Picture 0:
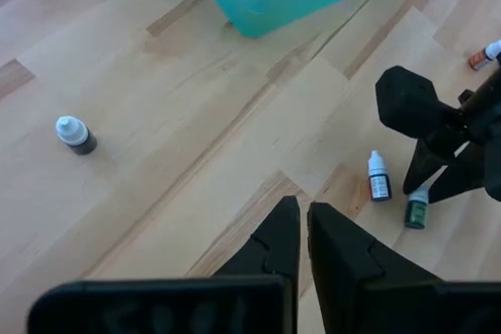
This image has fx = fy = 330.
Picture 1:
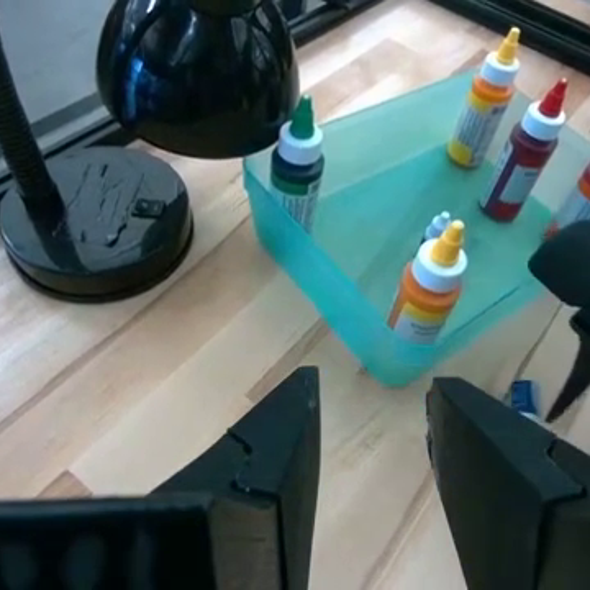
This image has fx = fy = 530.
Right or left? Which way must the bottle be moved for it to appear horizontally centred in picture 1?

Left.

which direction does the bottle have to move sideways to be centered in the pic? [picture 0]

Right.

